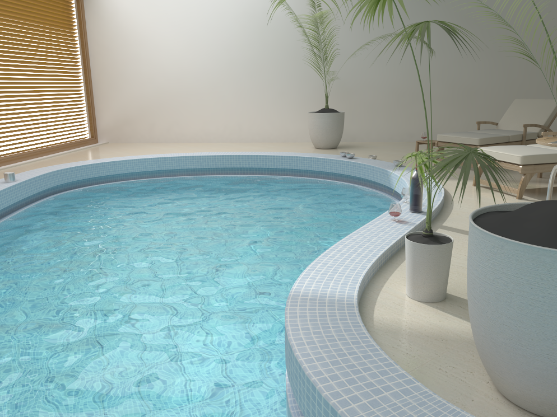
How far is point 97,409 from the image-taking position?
2.20 metres

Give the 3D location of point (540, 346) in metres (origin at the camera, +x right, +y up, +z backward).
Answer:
(0.82, -0.43, -1.55)

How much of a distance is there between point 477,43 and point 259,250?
711 cm

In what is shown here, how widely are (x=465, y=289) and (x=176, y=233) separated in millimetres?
2897

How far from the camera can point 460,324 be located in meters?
2.37

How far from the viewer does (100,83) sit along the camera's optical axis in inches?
403

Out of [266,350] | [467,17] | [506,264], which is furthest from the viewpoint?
[467,17]

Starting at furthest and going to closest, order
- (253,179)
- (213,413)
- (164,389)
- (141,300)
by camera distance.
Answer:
(253,179) > (141,300) > (164,389) > (213,413)

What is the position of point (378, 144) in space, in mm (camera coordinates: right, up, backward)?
(1899, 1213, -9438)

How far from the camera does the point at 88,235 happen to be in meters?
4.82

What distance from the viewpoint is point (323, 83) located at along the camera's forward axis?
31.8 ft

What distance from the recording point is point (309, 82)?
973 cm

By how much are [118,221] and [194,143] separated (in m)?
5.17

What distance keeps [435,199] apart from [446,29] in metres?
2.64

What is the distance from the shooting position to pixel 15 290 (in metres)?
3.53

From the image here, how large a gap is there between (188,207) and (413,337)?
4.03 meters

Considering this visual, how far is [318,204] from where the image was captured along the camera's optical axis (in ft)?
19.5

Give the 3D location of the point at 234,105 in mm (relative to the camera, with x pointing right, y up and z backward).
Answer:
(-887, 2078, -10014)

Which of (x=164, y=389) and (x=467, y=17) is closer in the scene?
(x=164, y=389)

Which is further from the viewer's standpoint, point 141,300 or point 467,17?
point 467,17

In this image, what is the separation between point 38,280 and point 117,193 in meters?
3.13

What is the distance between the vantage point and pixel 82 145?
32.5 ft

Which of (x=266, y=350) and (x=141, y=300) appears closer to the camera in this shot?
(x=266, y=350)
